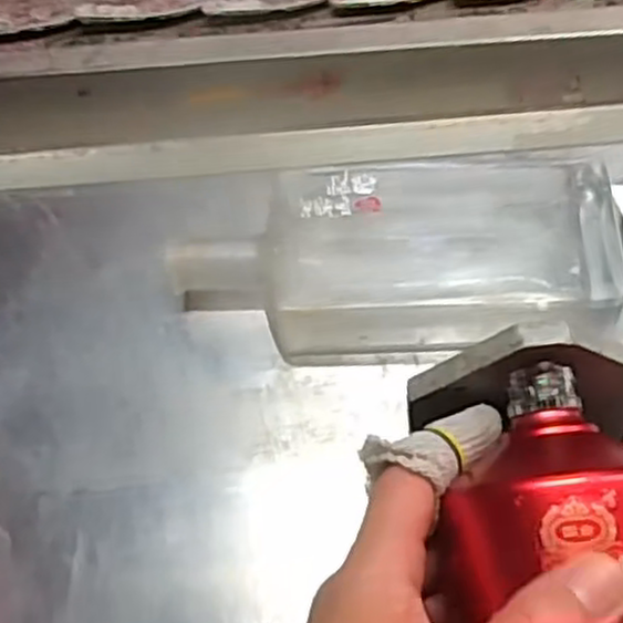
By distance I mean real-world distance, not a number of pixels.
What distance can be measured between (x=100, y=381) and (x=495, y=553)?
25.4 centimetres

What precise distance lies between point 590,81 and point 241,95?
220mm

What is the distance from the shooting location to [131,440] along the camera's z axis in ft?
1.430

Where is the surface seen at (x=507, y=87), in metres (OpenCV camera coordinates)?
(0.126, -0.144, 0.521)

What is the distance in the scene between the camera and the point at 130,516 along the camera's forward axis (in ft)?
1.368

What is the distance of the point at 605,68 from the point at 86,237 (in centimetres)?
33.2

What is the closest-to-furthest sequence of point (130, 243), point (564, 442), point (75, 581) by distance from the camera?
1. point (564, 442)
2. point (75, 581)
3. point (130, 243)

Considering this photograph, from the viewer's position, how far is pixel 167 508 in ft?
1.366

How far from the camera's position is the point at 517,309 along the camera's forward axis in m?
0.391

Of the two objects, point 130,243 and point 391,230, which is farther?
point 130,243

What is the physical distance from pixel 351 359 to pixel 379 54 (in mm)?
187

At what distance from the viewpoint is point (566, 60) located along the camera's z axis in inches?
19.68

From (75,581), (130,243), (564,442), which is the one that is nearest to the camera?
(564,442)

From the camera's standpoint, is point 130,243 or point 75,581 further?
point 130,243

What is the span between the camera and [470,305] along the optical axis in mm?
396

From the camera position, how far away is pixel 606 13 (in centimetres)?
49.1

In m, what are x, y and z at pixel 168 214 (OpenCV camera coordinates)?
(-0.082, -0.058, 0.498)

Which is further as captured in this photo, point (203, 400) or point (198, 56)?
point (198, 56)

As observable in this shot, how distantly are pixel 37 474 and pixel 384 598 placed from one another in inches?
9.48

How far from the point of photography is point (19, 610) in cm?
40.0

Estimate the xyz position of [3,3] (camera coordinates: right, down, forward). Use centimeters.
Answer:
(-19.8, -20.0, 55.5)

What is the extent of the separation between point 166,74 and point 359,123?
0.123 metres

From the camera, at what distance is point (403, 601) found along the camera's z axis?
250 millimetres
